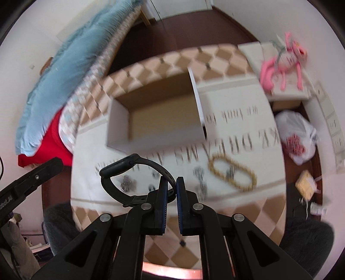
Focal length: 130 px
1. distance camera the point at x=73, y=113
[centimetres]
around 42.1 centimeters
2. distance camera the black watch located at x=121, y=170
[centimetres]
around 11.5 centimeters
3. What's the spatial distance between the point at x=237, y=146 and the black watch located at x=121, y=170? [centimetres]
around 19.9 centimeters
